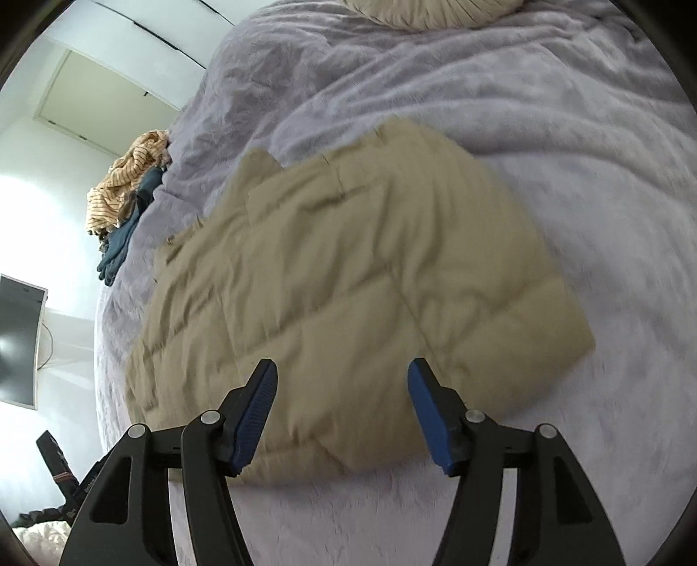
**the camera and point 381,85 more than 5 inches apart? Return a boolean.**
True

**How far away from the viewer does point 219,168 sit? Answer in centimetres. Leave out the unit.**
44.1

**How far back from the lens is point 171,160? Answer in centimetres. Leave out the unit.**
63.1

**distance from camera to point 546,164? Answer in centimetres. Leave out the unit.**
16.0

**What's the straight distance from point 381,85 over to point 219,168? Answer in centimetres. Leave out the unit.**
33.6

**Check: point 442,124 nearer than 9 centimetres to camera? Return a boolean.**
False

